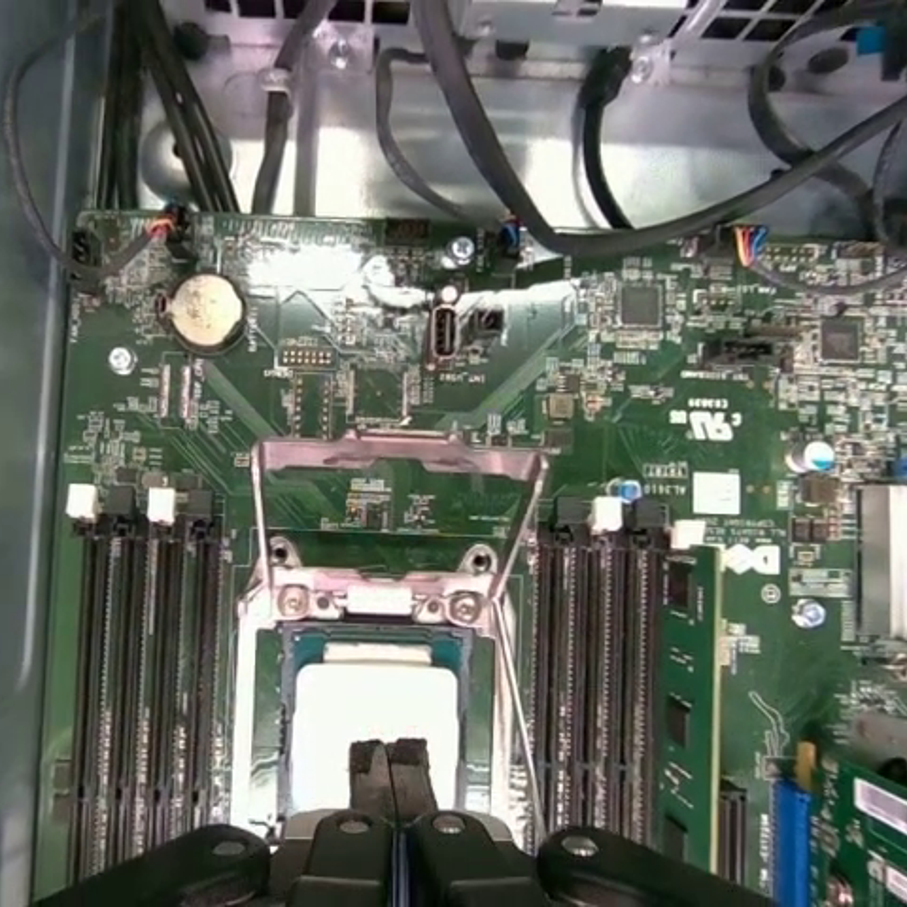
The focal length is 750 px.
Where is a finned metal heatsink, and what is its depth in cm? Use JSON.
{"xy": [906, 518], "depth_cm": 20.4}
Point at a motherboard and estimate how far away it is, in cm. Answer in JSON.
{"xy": [592, 528], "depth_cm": 19.8}
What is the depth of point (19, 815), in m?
0.20
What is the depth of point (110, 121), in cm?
23.3
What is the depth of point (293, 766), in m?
0.20
